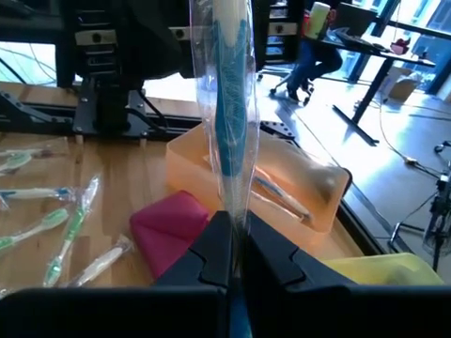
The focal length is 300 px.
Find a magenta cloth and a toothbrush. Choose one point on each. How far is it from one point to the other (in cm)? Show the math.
Magenta cloth: pixel (169, 223), depth ~ 38.7 cm
Toothbrush: pixel (75, 223), depth ~ 37.6 cm
Difference in the image plane ~ 11.6 cm
Depth difference = 38.7 - 37.6 = 1.1 cm
Straight-line distance = sqrt(difference in the image plane**2 + depth difference**2) = sqrt(11.6**2 + 1.1**2) = 11.7 cm
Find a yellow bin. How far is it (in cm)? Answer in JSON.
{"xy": [401, 268], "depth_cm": 38.1}
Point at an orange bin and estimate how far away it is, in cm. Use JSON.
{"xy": [316, 182], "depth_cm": 54.1}
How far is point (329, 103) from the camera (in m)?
3.49
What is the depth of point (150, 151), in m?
0.54
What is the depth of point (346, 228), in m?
0.49
